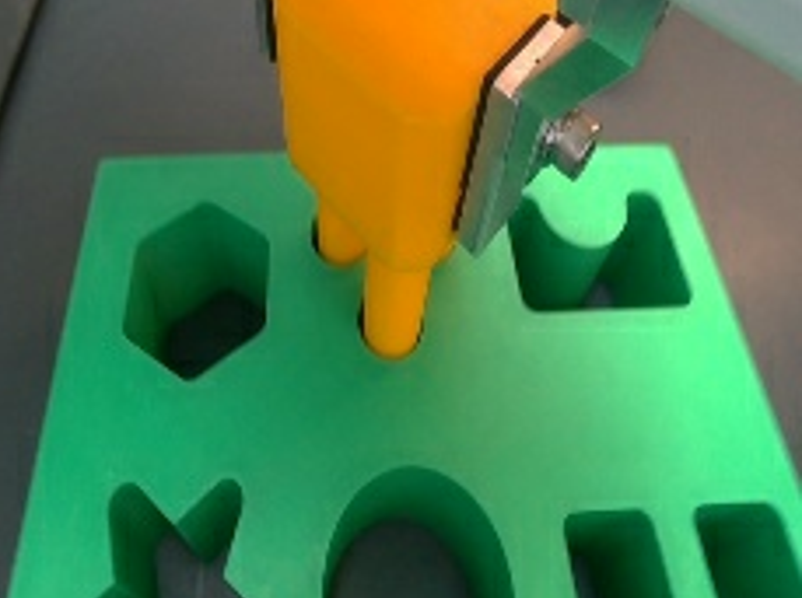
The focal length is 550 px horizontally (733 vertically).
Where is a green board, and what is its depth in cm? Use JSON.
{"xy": [583, 400], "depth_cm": 17.5}
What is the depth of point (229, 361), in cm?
17.8
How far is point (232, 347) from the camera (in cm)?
23.3
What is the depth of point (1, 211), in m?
0.26
